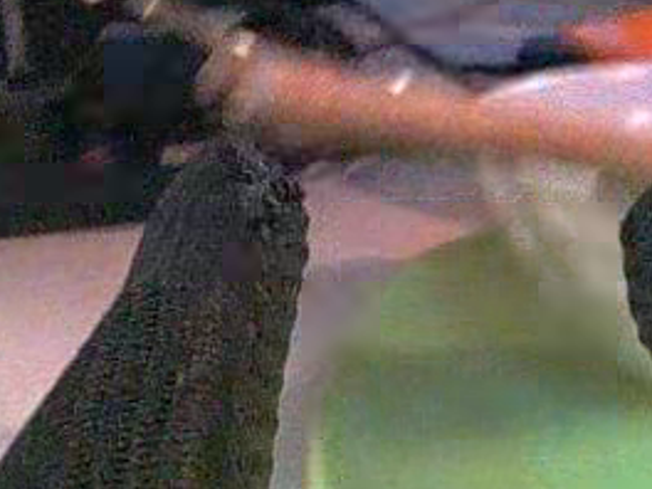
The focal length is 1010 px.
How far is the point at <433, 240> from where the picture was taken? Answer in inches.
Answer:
14.0 in
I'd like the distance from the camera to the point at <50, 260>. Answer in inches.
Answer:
14.4 in
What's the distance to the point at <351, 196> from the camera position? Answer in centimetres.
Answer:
41.4 cm
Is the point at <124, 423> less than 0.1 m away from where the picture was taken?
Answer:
Yes
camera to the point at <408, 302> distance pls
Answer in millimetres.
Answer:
249 mm
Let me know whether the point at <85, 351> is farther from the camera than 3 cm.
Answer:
Yes
